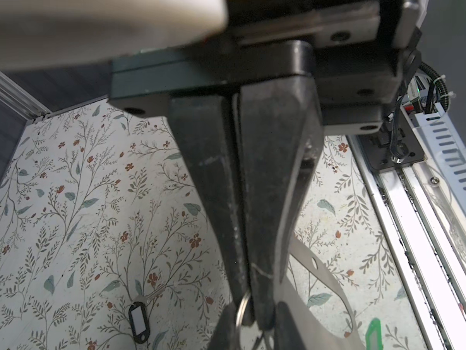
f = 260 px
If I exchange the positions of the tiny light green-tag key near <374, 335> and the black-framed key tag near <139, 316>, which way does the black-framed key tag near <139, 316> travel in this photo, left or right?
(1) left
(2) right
(2) right
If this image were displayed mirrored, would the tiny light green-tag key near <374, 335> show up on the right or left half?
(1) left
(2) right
(1) left
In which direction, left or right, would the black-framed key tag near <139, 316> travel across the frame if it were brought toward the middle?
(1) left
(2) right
(2) right
